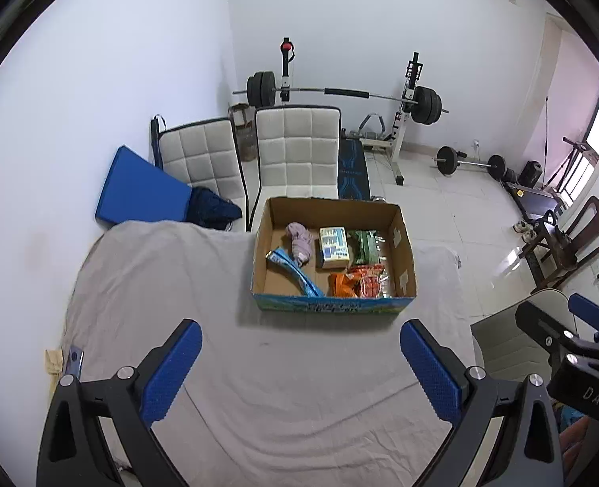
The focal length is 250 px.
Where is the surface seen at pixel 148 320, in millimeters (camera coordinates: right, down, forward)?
(-350, 175, 473)

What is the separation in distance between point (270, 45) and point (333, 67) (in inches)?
20.55

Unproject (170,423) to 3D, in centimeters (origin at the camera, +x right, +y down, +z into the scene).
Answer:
(-25.8, 35.4, 33.9)

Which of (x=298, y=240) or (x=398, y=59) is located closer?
(x=298, y=240)

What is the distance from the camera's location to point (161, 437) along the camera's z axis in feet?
1.029

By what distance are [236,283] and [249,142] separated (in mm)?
1607

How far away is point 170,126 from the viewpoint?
0.954 m

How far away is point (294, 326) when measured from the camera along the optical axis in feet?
1.598

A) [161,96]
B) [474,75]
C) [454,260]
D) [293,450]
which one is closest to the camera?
[293,450]

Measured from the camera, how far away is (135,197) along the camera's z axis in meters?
0.711

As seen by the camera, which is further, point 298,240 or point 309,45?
point 309,45

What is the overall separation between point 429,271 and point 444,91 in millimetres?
1922

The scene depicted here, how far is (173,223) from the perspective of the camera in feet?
2.116

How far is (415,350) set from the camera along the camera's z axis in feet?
0.300

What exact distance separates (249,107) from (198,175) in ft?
3.143

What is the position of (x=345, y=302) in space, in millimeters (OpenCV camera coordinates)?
(85, 108, 439)

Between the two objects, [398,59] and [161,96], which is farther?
[398,59]

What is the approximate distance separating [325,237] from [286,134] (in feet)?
2.088

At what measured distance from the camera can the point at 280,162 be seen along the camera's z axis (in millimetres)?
1087

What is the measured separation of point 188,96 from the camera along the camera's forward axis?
41.09 inches

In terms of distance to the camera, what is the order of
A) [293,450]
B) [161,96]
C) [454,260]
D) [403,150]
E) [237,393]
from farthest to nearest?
[403,150] → [161,96] → [454,260] → [237,393] → [293,450]

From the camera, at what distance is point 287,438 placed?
13.52 inches

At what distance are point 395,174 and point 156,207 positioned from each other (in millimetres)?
1728
